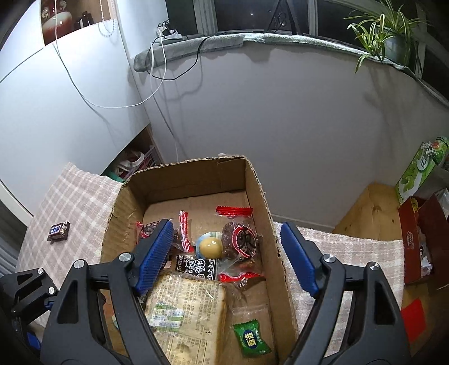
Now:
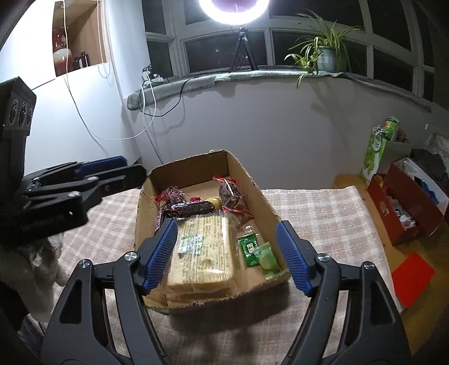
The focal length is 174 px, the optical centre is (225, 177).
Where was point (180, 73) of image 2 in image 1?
[206, 31]
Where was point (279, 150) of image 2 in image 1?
[315, 140]
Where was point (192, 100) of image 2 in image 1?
[213, 62]
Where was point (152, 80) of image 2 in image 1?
[167, 37]
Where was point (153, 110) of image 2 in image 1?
[163, 72]
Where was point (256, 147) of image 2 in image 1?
[288, 130]
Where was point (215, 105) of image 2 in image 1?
[241, 72]
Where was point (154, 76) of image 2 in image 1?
[171, 32]
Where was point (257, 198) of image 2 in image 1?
[276, 275]
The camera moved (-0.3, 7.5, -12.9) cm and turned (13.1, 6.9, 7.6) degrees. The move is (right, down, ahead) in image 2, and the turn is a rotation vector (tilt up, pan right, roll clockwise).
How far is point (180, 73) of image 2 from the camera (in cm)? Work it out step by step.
Match in image 1: (206, 31)
Lens distortion: too large to triangulate
Depth by eye ≈ 117.9 cm
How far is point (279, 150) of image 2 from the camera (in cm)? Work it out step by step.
Match in image 1: (315, 140)
Lens distortion: too large to triangulate
Depth by eye ≈ 67.3 cm
